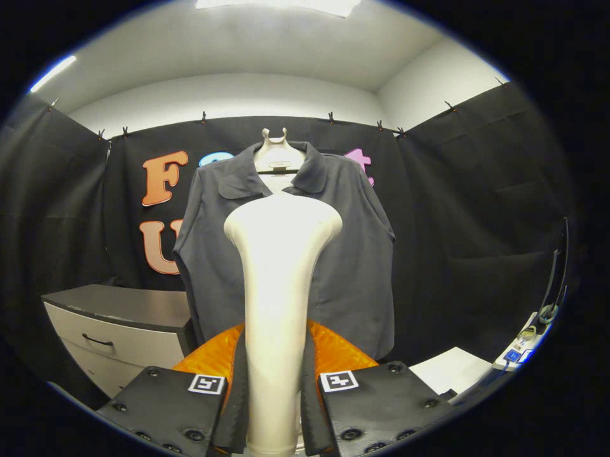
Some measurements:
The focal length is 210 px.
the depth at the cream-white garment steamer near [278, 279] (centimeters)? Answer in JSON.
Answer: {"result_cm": 11.8}
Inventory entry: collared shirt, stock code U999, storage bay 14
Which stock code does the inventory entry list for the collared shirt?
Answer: U999
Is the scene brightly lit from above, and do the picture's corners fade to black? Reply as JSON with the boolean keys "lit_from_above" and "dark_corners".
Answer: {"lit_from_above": true, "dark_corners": true}
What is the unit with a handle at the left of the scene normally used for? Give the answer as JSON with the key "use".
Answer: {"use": "storing things in drawers"}
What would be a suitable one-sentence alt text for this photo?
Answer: A gripper holds a long cream-white object in front of a dark grey collared shirt hanging in a black-curtained space.
